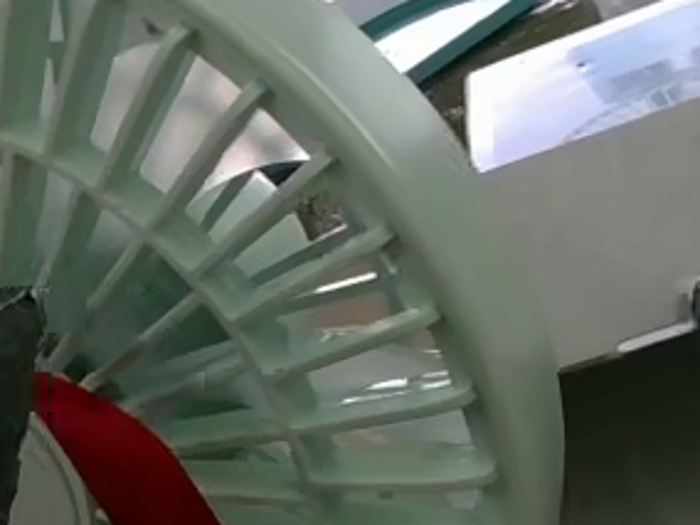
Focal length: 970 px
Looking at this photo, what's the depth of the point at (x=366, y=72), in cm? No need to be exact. 11
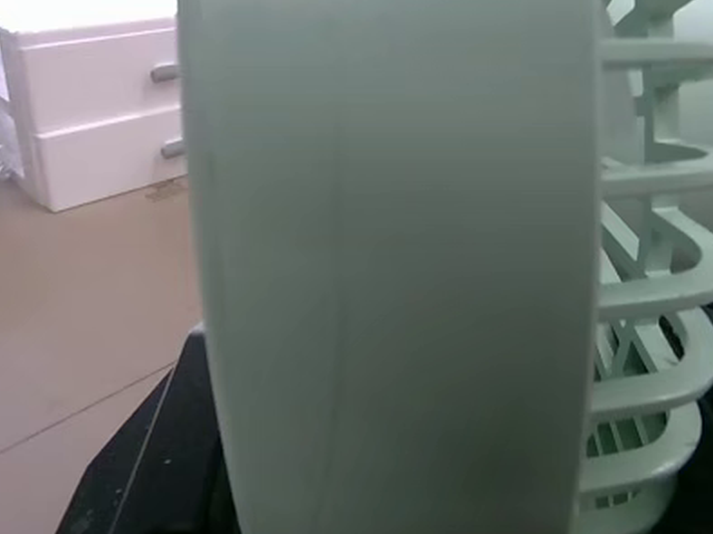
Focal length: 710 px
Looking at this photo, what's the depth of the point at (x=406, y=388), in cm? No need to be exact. 6
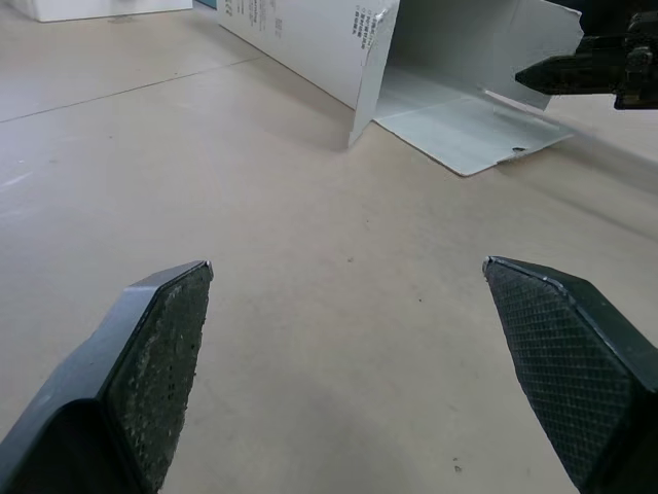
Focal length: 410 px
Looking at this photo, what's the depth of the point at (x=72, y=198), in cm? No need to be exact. 18
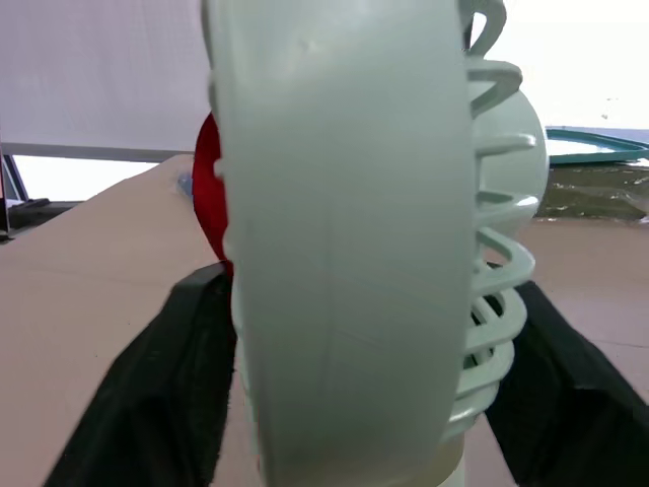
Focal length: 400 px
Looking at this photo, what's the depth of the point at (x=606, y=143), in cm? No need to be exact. 49
